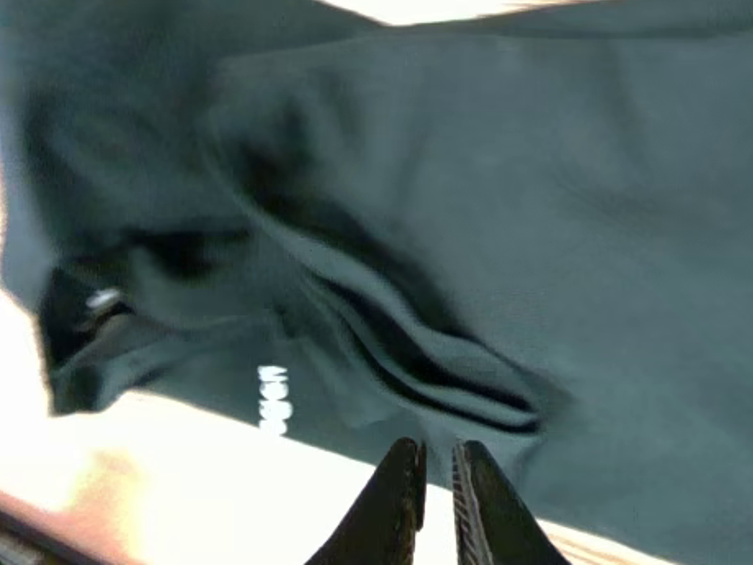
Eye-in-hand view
How much approach distance remains between the fingertips and the fabric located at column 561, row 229? Give it in inches. Roughly is fine.

Roughly 4 inches.

Which way to the fabric from the tool tip, left or right?

Right.

